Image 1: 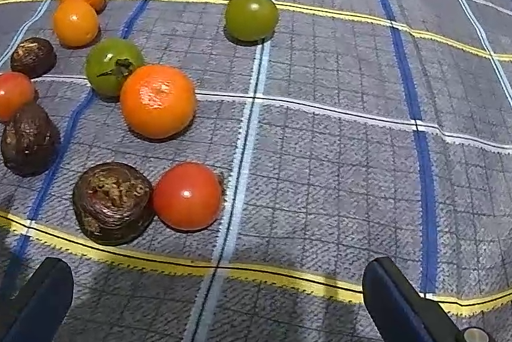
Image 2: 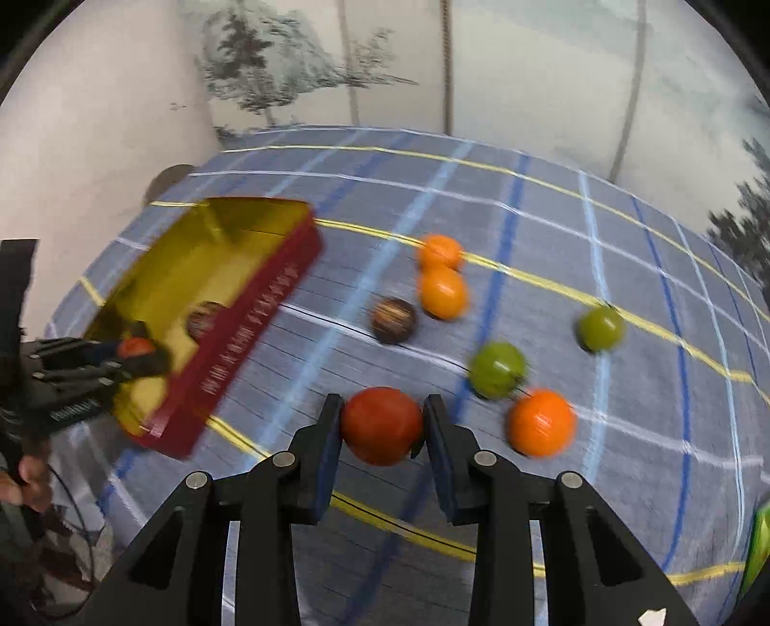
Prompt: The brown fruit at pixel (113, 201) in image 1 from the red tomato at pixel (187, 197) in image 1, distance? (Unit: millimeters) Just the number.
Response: 33

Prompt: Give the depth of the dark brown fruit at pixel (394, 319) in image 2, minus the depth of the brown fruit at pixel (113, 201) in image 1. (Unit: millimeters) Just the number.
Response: 40

